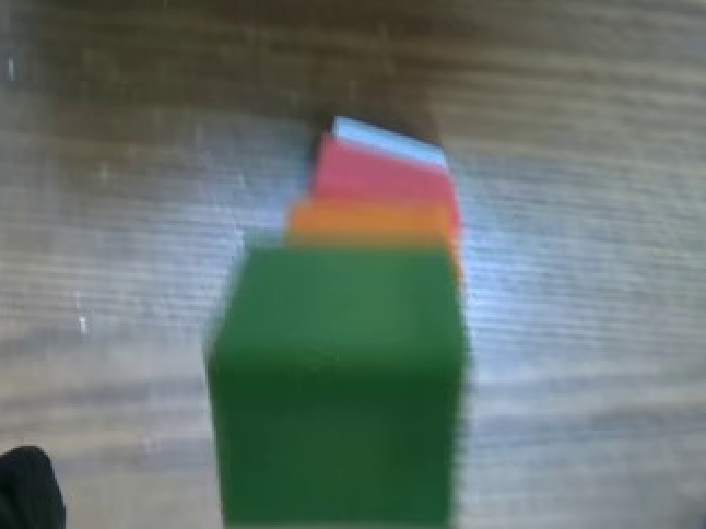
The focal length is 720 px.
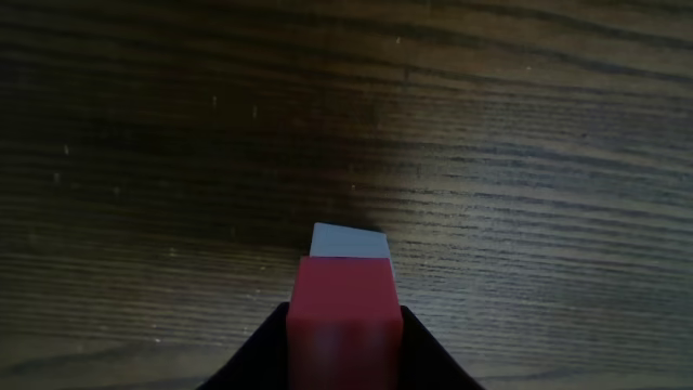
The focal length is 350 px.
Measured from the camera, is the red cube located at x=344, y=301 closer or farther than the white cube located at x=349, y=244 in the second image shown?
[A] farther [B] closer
[B]
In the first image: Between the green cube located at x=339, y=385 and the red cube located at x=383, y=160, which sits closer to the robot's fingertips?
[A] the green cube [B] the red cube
[A]
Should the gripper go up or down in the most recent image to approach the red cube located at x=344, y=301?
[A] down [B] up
[B]
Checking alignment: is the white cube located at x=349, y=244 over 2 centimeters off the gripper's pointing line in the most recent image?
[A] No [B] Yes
[A]
